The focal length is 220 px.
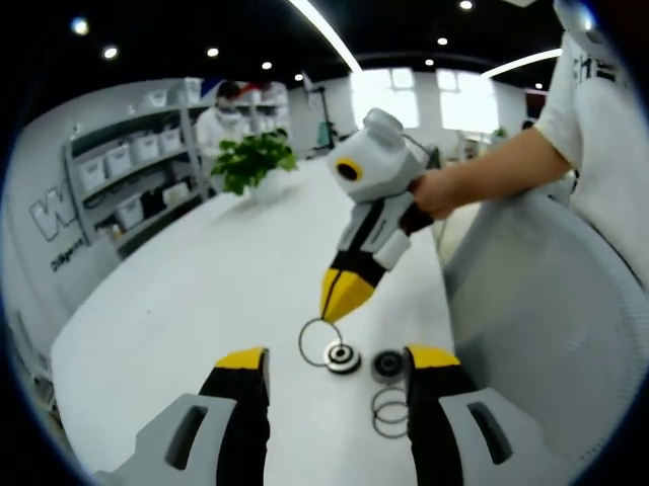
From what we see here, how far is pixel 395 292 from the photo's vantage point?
325 millimetres

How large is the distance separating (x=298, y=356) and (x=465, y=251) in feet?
0.987

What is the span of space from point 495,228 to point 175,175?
3.122 metres

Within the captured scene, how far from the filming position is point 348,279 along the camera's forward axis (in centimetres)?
17.5

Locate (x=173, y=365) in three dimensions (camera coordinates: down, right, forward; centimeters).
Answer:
(18.6, -25.1, 24.0)

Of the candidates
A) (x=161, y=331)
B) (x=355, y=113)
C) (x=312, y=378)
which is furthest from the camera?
(x=355, y=113)

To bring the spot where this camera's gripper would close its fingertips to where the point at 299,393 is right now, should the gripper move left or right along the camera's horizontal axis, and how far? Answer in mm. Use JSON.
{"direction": "left", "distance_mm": 39}

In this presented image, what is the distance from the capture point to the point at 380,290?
334mm

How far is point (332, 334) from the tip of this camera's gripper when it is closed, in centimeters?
17.1

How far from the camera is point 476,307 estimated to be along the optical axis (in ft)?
0.852

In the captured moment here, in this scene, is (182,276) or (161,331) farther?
(182,276)

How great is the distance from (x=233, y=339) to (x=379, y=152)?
12.35 inches

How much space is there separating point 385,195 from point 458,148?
16.192 feet

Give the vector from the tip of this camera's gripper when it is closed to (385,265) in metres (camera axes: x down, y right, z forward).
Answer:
(-0.045, 0.041, 0.056)

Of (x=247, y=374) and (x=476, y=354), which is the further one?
(x=476, y=354)

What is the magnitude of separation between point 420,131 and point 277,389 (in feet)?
16.749

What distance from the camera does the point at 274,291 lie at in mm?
372

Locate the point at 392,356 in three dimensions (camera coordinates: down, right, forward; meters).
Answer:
(0.120, 0.069, 0.213)

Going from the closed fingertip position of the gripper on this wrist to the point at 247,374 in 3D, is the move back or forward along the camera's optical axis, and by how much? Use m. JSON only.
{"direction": "back", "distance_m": 0.040}

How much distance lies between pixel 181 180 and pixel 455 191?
3.074 m

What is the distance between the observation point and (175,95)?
5.043 ft

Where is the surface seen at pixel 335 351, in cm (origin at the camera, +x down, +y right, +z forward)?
(11.9, 0.5, 23.0)

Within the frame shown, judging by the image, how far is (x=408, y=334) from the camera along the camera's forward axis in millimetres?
254

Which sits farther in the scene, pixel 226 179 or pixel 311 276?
pixel 226 179

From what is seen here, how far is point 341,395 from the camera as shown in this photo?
0.200m

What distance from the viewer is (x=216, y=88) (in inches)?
93.62

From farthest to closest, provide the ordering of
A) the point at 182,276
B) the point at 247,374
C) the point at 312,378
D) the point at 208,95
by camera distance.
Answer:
the point at 208,95
the point at 182,276
the point at 312,378
the point at 247,374
